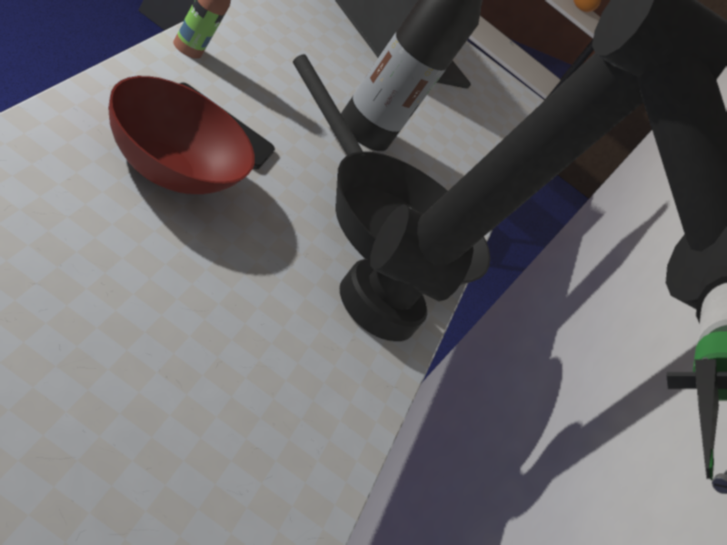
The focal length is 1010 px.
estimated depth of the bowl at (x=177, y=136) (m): 1.20
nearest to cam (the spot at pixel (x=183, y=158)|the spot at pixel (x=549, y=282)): spot at pixel (x=183, y=158)
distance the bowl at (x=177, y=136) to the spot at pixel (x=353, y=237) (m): 0.25
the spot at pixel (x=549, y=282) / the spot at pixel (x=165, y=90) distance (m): 0.98
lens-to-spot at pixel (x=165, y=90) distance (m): 1.19
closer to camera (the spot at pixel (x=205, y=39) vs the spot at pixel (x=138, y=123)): spot at pixel (x=138, y=123)
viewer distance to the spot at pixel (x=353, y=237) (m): 1.25
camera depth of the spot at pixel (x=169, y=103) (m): 1.20
